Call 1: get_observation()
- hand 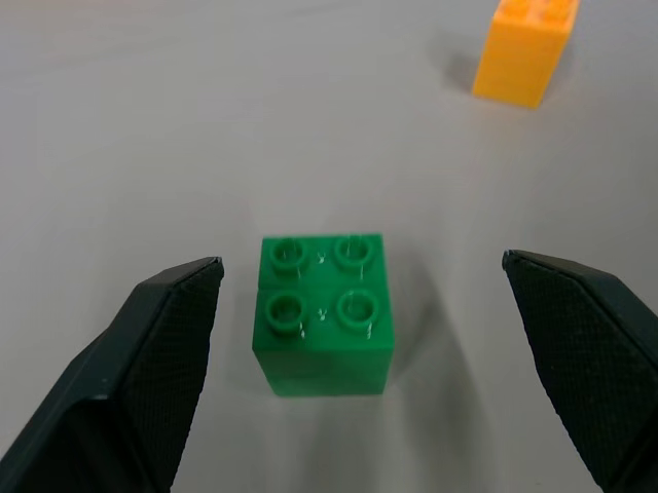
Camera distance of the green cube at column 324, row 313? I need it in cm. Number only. 10
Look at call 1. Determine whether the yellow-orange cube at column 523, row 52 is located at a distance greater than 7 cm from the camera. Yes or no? yes
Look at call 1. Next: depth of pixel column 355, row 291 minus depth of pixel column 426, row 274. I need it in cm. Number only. -4
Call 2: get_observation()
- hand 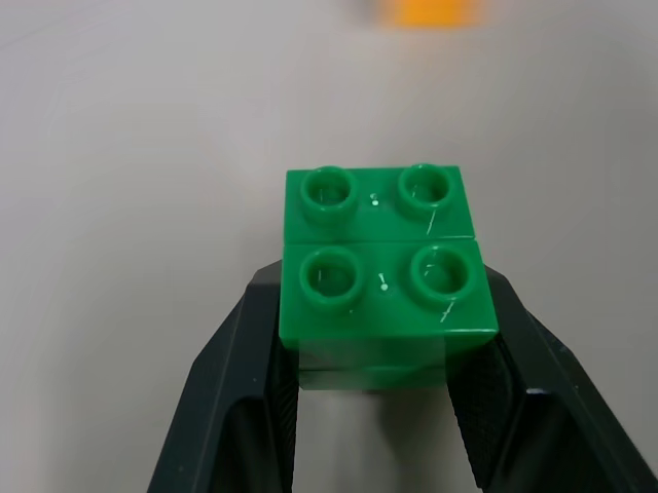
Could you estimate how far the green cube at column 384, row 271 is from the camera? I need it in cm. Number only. 7
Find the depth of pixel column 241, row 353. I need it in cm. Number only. 6
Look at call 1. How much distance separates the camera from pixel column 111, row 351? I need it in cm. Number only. 6
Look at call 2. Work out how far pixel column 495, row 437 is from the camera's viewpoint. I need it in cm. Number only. 6
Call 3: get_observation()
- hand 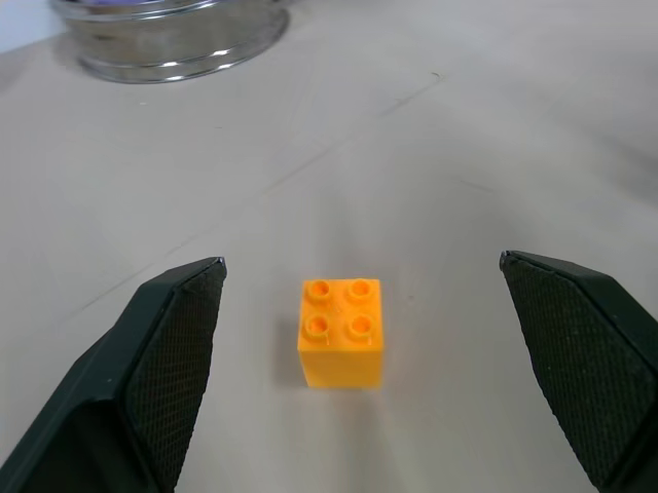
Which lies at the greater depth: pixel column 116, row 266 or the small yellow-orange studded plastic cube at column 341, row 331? pixel column 116, row 266
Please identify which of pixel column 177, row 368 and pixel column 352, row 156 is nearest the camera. pixel column 177, row 368
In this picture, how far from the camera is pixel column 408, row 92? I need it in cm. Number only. 32
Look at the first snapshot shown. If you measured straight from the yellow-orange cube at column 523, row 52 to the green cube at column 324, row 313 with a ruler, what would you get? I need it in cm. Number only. 15
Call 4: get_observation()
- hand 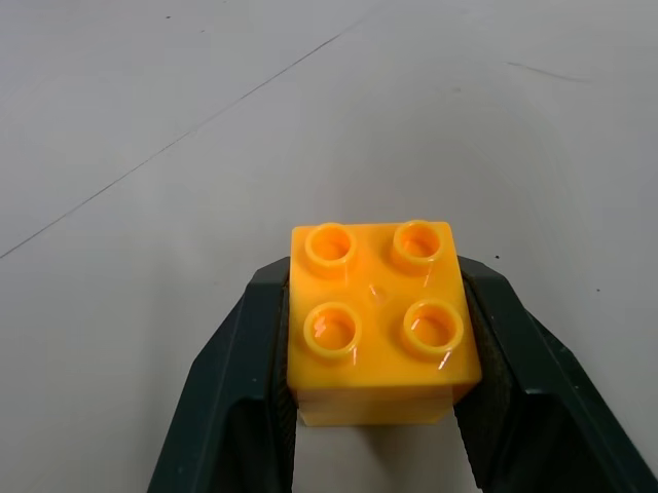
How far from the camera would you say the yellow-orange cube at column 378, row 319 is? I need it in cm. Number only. 7
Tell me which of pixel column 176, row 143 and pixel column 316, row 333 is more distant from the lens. pixel column 176, row 143
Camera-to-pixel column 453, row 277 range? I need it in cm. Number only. 8
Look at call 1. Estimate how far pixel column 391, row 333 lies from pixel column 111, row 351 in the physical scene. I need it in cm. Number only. 6
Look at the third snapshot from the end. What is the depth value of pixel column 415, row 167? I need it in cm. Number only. 8
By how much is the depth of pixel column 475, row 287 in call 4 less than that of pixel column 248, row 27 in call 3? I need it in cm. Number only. 29
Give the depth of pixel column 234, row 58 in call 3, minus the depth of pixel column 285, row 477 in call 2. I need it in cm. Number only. 30
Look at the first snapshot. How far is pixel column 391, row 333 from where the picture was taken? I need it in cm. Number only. 10
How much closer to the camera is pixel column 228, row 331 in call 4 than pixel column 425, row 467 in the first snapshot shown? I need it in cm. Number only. 4
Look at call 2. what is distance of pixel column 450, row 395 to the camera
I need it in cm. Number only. 8
